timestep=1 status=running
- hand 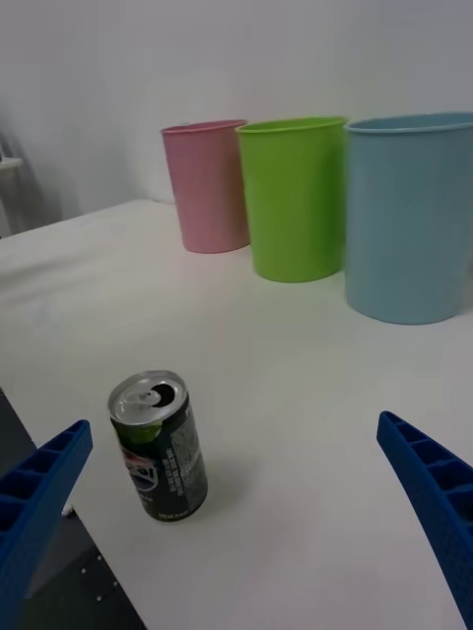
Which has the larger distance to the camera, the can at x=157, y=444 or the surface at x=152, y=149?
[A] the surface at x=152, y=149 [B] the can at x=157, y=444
[A] the surface at x=152, y=149
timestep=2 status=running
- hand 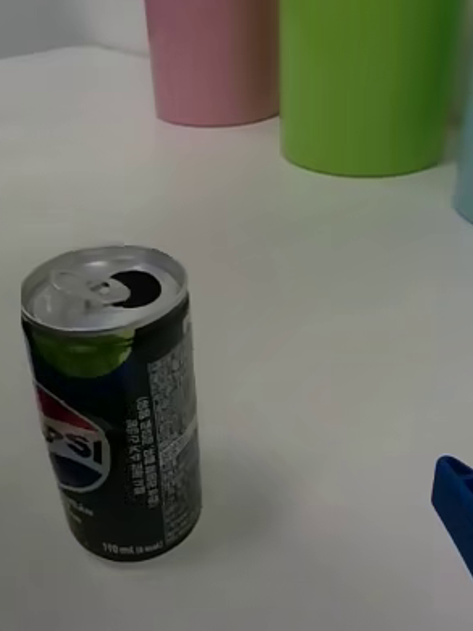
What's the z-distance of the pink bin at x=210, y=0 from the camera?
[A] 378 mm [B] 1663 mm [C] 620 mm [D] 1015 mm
[C] 620 mm
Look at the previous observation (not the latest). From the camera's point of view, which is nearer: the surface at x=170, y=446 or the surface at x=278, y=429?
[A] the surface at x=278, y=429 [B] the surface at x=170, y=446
[B] the surface at x=170, y=446
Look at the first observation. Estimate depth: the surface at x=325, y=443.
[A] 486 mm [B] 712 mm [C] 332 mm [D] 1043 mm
[C] 332 mm
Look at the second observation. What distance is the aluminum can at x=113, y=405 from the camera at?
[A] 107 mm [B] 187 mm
[B] 187 mm
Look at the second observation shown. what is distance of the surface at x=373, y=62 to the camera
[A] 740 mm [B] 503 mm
[B] 503 mm
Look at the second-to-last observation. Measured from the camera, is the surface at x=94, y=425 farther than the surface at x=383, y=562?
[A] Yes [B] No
[A] Yes
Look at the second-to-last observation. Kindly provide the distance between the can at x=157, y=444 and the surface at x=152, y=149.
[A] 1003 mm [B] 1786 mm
[A] 1003 mm
